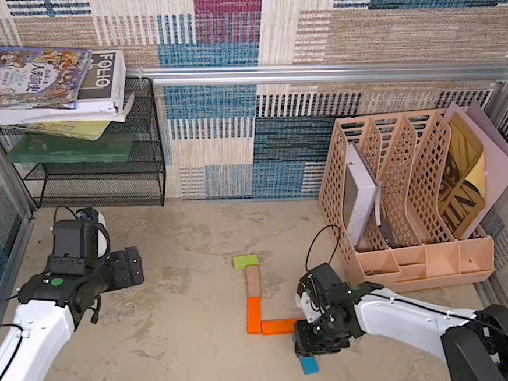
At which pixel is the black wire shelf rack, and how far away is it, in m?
(53, 185), 1.210 m
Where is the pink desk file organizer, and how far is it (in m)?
(388, 221), 1.150 m
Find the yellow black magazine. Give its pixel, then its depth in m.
(463, 193), 0.995 m
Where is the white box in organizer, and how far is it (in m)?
(359, 187), 0.960 m
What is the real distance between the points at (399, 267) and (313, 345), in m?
0.29
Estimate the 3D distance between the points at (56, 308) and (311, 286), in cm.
44.5
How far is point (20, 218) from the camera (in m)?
1.25
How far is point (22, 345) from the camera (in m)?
0.50
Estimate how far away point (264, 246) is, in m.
1.14
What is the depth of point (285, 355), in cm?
93.9
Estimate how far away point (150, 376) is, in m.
0.92
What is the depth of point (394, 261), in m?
0.99
